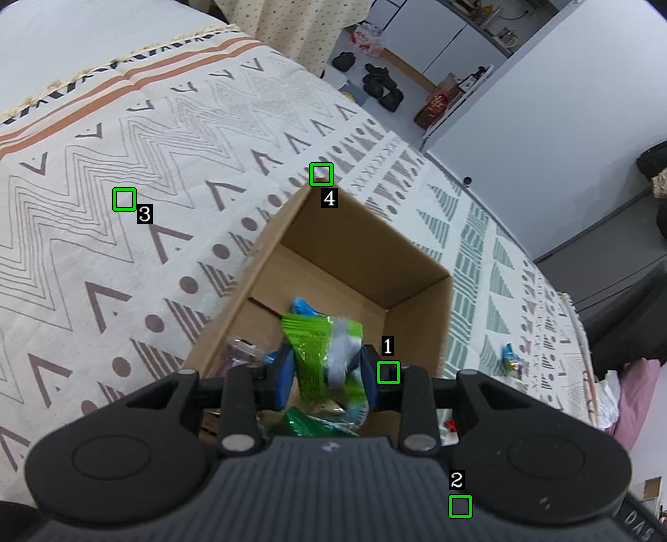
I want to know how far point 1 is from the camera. 10.8cm
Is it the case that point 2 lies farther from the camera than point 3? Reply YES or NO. NO
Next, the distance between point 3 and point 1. 28.2cm
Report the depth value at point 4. 40.6cm
